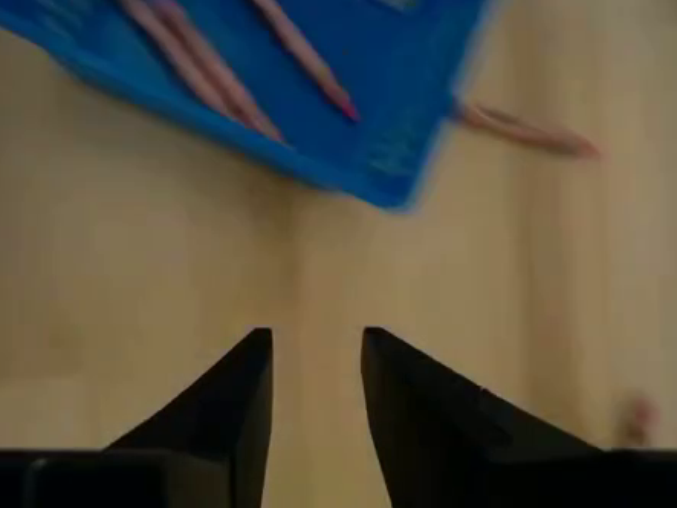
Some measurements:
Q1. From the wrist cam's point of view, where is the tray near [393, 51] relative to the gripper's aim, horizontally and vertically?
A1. right 43 mm and up 65 mm

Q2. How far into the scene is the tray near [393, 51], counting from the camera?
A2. roughly 224 mm

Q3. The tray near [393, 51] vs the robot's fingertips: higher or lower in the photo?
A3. higher

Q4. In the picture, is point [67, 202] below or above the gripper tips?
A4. above

